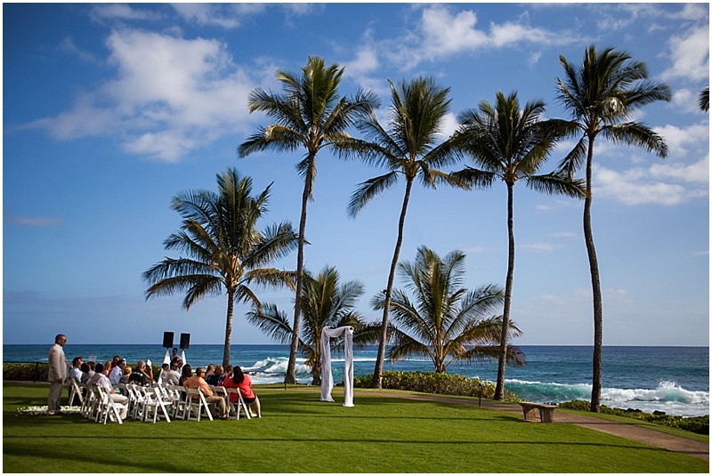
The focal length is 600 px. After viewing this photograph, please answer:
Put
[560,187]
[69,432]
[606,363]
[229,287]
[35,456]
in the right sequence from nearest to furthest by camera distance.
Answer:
[35,456]
[69,432]
[560,187]
[229,287]
[606,363]

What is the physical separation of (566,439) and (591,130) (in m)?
10.8

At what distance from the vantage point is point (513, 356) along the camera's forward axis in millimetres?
23766

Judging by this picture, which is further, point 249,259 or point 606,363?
point 606,363

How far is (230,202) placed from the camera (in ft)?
80.4

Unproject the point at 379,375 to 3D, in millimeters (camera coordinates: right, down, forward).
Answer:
(877, 5098, 22422)

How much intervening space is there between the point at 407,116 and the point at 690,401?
32.6m

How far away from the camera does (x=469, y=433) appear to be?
12.2m

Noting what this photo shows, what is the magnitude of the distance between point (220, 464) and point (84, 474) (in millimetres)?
1777

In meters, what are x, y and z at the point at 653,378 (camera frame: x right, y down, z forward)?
(26.87, 12.69, 54.41)

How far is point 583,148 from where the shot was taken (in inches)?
777

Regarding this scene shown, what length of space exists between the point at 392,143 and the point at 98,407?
13810 millimetres

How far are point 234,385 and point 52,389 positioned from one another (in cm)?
387

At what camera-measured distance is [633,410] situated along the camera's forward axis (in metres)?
23.2

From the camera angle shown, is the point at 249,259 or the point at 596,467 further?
the point at 249,259

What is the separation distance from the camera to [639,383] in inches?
2029

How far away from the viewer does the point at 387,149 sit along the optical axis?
22.3m

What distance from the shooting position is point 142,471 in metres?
7.99

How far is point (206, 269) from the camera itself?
78.6 ft

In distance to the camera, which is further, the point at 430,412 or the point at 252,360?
the point at 252,360

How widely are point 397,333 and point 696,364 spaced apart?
57.2 meters

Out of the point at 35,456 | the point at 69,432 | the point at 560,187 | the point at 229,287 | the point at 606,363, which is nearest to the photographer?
the point at 35,456

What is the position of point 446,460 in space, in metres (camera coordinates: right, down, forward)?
(1.41, 3.47, 9.41)
